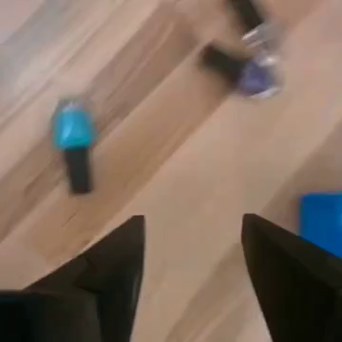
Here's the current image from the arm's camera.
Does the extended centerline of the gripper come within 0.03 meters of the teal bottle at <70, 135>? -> No.
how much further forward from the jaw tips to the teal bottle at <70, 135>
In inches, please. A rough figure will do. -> 4 inches.
